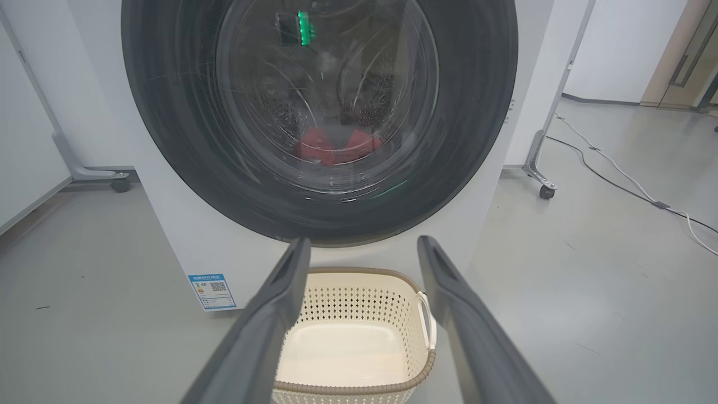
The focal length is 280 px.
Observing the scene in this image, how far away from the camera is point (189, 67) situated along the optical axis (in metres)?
0.318

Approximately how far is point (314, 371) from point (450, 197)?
15.03 inches

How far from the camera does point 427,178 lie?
42.7 centimetres

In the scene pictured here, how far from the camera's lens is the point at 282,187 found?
422 millimetres

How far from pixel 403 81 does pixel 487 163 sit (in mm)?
184

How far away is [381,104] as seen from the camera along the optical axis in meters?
0.435

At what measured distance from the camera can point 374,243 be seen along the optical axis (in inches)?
20.60

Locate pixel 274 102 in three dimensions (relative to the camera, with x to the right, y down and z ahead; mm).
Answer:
(-126, -163, 396)

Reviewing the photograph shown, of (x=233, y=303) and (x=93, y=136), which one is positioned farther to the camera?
(x=93, y=136)

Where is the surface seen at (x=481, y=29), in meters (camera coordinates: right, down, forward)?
(0.150, -0.229, 0.332)

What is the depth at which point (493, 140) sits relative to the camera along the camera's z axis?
0.393 meters

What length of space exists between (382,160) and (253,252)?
290 mm

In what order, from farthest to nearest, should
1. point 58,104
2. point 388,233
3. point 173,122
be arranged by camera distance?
1. point 58,104
2. point 388,233
3. point 173,122

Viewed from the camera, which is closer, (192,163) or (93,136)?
(192,163)

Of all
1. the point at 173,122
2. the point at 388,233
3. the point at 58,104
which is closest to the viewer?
the point at 173,122

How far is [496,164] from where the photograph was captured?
43.8 cm

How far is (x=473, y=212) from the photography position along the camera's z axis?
0.497 meters

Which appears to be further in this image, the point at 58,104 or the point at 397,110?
the point at 58,104

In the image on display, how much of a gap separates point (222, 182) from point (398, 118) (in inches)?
11.34

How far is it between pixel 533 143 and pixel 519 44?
92.6 cm

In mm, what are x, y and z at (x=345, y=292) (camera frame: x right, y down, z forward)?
(-29, 157, 548)

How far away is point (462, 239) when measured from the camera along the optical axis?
1.766ft

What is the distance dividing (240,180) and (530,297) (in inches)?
30.55
